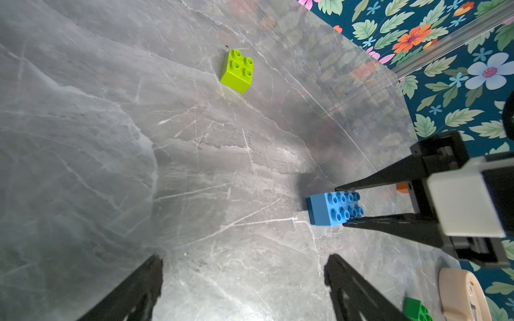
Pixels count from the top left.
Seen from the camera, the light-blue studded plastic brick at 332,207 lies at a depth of 8 in.
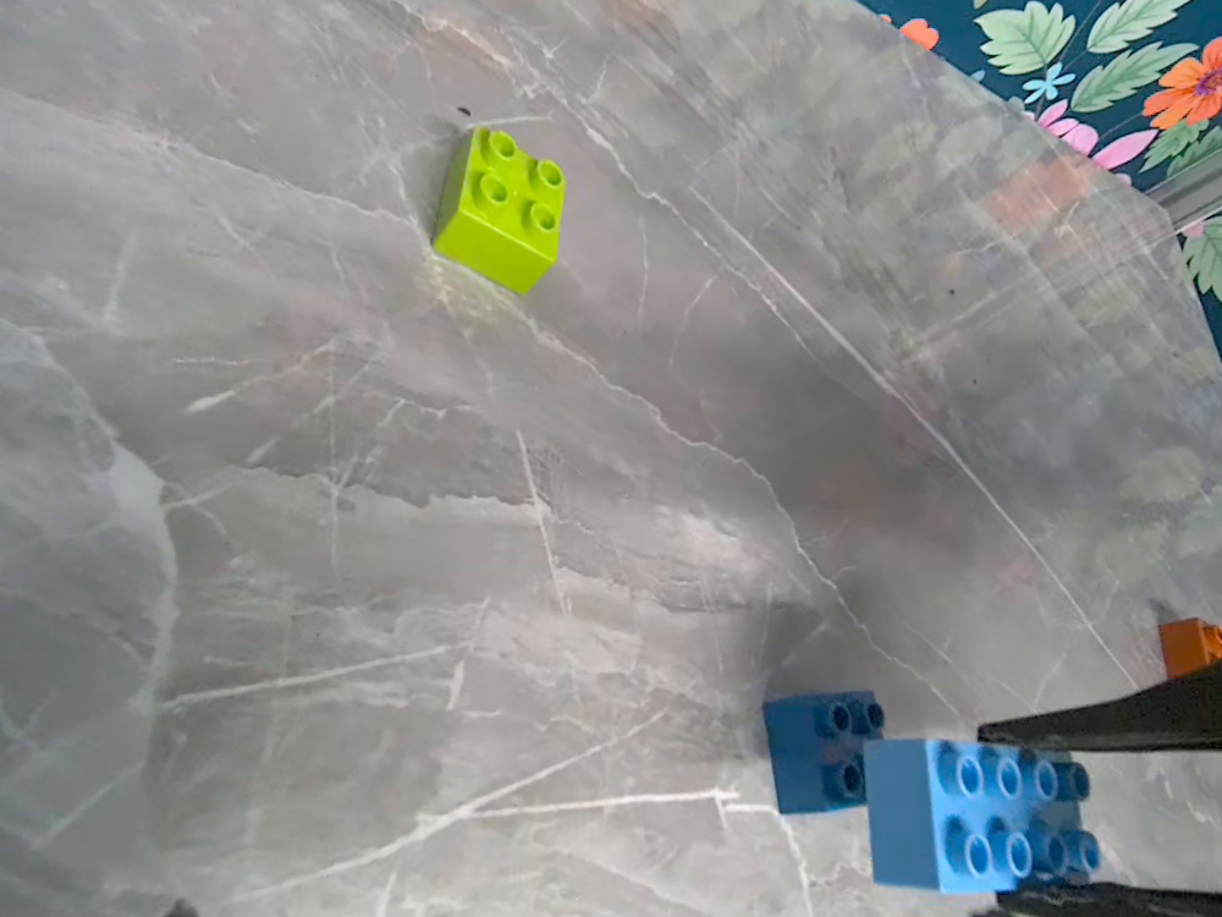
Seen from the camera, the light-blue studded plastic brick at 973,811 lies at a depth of 8 in.
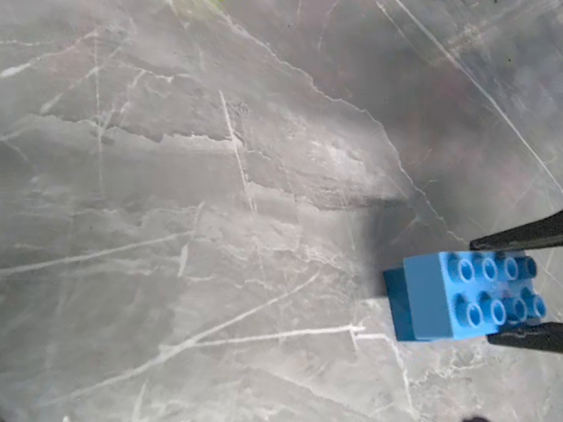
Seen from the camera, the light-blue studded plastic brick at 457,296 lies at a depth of 8 in.
